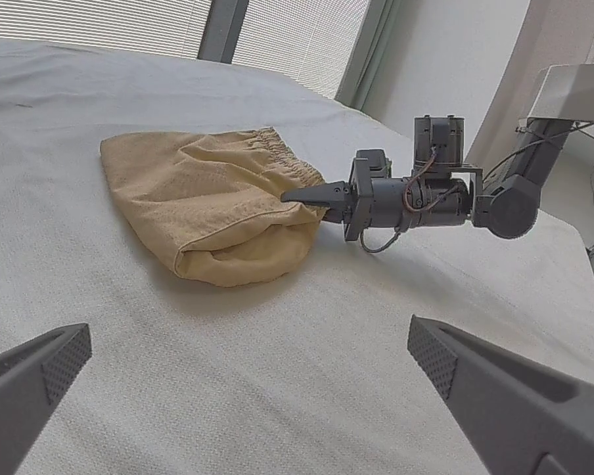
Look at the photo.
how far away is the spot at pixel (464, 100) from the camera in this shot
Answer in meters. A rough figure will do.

Approximately 1.78 m.

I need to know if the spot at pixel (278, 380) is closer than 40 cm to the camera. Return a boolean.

true

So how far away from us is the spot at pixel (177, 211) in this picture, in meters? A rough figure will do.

Looks like 0.28 m.

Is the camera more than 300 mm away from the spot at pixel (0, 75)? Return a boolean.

true

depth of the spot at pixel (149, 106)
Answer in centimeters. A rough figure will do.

Approximately 57 cm.

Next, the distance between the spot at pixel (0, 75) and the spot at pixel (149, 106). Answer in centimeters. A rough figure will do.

Estimated: 30 cm.

